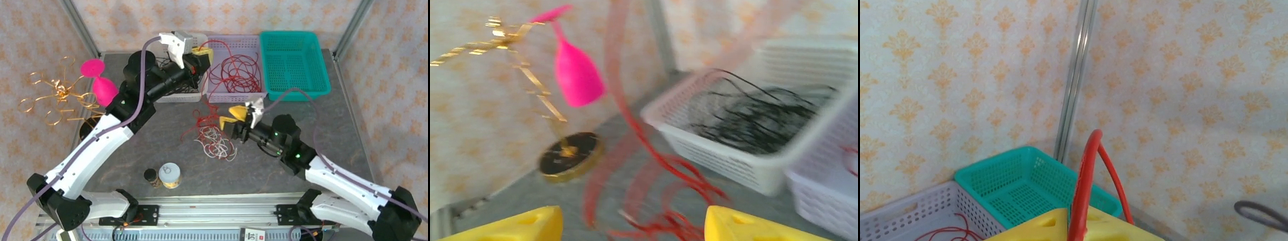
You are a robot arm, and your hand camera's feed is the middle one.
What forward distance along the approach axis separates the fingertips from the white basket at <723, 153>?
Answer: 22 cm
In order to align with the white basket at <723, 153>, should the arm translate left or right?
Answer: right
